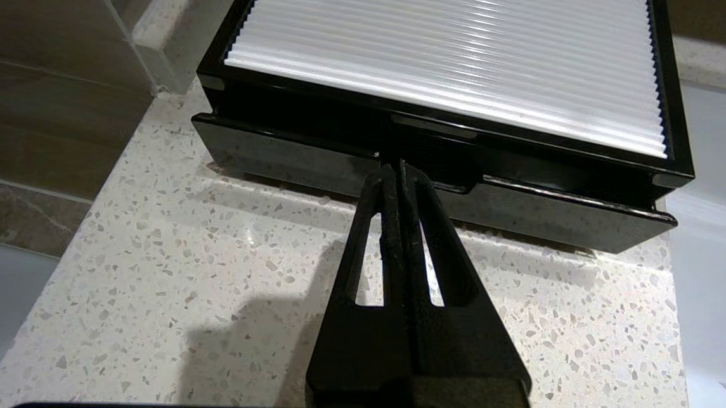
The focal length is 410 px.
**Question:** What depth does the camera see point [580, 134] at (inches)? Round it. Format: JSON
**Answer:** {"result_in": 7}

**Question:** What's the z-distance of point [184, 141] from the camera (inches)? Round it. Format: JSON
**Answer:** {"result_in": 9}

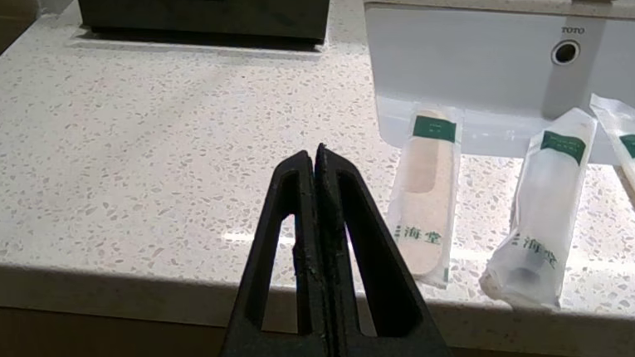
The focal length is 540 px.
**Question:** What depth does the camera see point [78, 334] at (inches)? Round it. Format: JSON
**Answer:** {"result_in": 13}

**Question:** What's the z-distance of point [113, 242] from the camera (inches)? Round it. Format: JSON
**Answer:** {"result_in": 11}

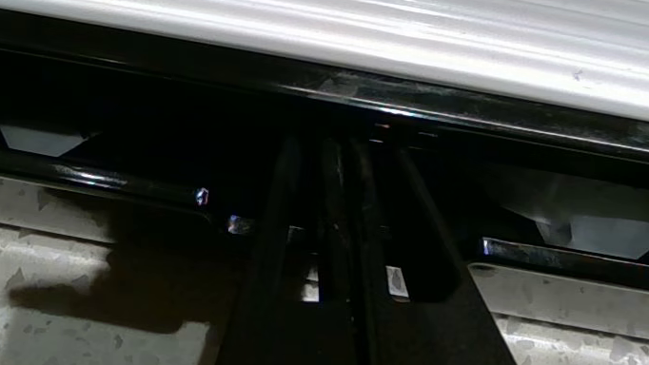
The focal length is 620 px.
**Question:** What depth does the camera see point [482, 249] at (inches)? Round it. Format: JSON
**Answer:** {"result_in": 4}

**Question:** What's the z-distance of point [60, 6] from the camera (inches)? Round it. Format: JSON
**Answer:** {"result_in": 4}

